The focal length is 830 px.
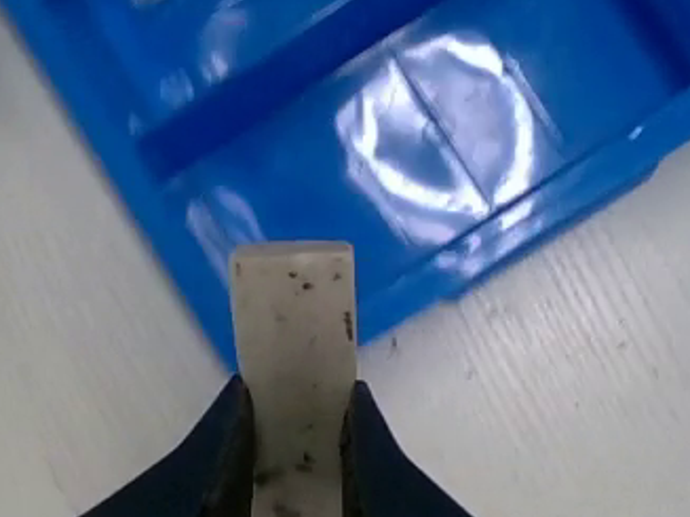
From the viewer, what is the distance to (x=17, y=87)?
327mm

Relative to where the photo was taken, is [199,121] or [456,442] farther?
[456,442]

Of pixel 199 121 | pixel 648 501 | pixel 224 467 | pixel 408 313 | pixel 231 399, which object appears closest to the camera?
pixel 224 467

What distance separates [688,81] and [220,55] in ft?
0.569

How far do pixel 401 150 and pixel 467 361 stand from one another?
0.082 m

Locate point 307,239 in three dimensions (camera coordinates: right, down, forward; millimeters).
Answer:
(-14, -7, 310)

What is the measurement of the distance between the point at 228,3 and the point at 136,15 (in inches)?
1.41

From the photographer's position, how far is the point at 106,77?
1.037ft

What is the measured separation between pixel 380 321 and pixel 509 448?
10.7 cm

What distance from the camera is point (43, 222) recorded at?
0.323 metres

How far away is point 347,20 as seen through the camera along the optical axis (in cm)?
27.7

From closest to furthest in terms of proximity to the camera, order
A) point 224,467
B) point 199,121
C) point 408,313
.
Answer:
point 224,467 → point 408,313 → point 199,121

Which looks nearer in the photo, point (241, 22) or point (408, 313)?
point (408, 313)

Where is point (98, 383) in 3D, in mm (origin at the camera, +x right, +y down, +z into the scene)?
(-96, 48, 317)

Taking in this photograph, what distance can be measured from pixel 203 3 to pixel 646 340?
209mm

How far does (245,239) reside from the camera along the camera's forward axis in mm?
311

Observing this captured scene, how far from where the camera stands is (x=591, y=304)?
0.307 meters

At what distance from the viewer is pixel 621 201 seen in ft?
1.013

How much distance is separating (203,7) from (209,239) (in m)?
0.088

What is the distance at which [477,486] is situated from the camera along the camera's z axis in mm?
304

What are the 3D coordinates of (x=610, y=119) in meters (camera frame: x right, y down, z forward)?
(0.097, -0.051, 0.306)

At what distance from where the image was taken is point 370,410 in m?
0.129

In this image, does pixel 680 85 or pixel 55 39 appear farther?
pixel 680 85
